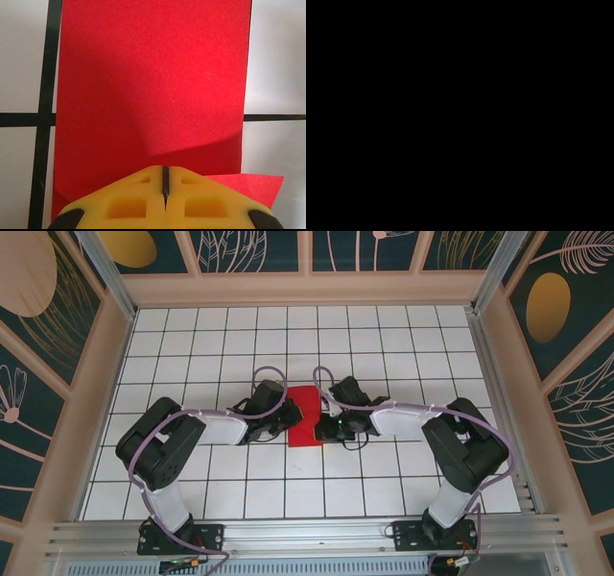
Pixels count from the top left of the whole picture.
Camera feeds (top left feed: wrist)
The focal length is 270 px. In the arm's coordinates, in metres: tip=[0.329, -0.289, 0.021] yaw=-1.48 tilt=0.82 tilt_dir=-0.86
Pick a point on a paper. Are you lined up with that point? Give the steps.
Paper: pixel (151, 42)
Spot straight below the gripper: (145, 170)
Gap right in the picture: about 0.002 m
Gap up in the picture: about 0.050 m
Picture right, in the arm's axes = (cos(yaw), sin(yaw)) = (cos(-1.48), sin(-1.48)) = (0.091, -0.996)
Picture up, in the arm's axes = (-sin(yaw), cos(yaw)) = (0.996, 0.091)
Move = gap right * picture right + gap up * picture up = 0.002 * (0.091, -0.996) + 0.050 * (0.996, 0.091) = (0.050, 0.003) m
New position = tip + move = (0.329, -0.289) + (0.050, 0.003) = (0.379, -0.286) m
Length of the move = sqrt(0.050^2 + 0.003^2) = 0.050 m
Lined up (within 0.02 m)? 0.050 >= 0.02, so no
